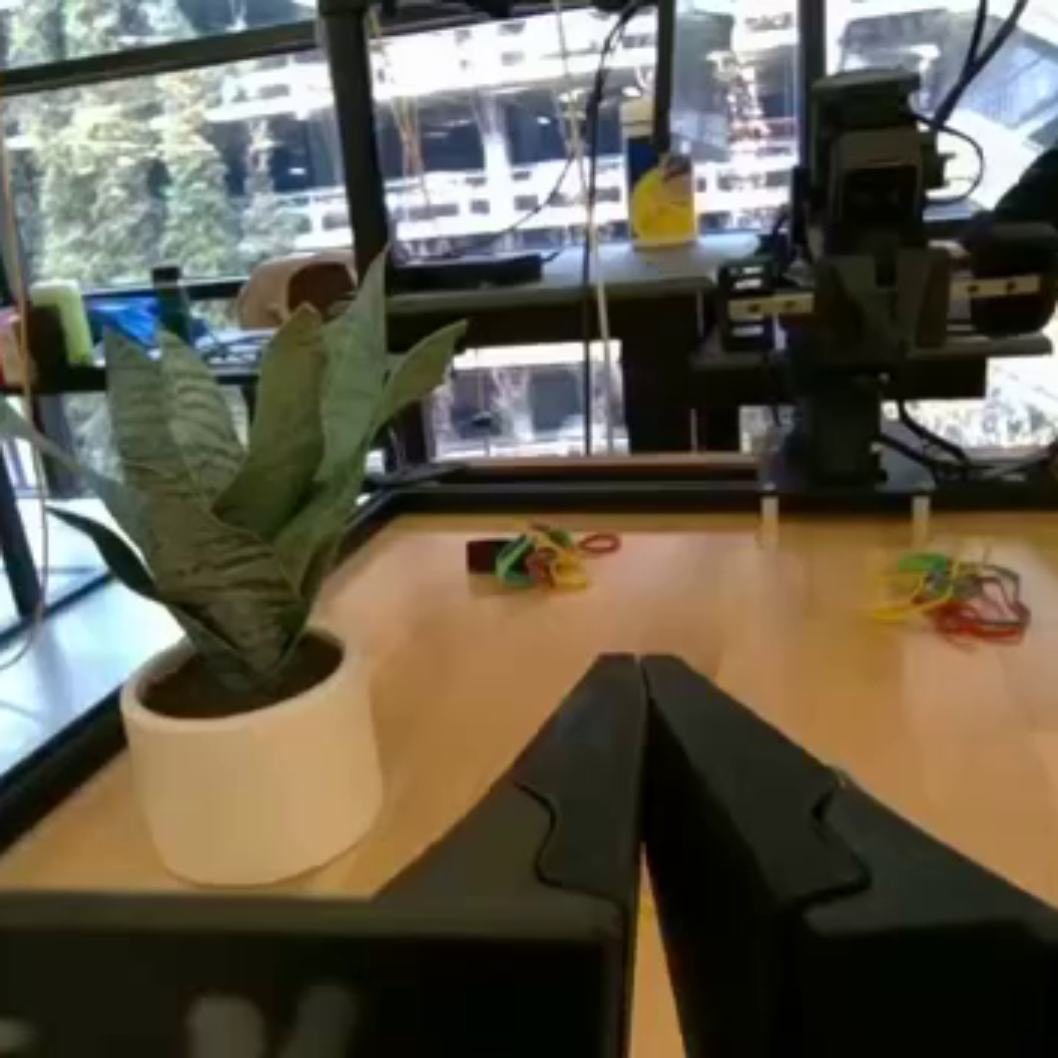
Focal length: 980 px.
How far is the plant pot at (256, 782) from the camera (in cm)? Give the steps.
Real size ≈ 9.6 cm
Edge pixels: (132, 775), (374, 744)
Size in pixels = √((374 − 132)² + (775 − 744)²) = 244 px
Depth = focal length × real size ÷ size in pixels = 980 × 9.6 ÷ 244 = 38.6 cm
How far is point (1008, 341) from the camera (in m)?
0.57
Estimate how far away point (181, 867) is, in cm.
39.1
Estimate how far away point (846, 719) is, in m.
0.46
